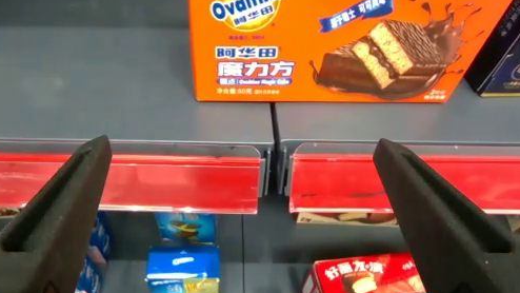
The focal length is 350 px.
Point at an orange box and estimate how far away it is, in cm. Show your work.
Pixel: (333, 33)
Endpoints: (190, 36), (488, 36)
Size in the image = 488 - 190 = 298 px
Real size ≈ 17.1 cm
Distance = focal length * real size / size in the image = 350 * 17.1 / 298 = 20.1 cm
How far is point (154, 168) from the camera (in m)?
0.211
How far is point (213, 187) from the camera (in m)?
0.218
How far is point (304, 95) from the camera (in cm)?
23.0
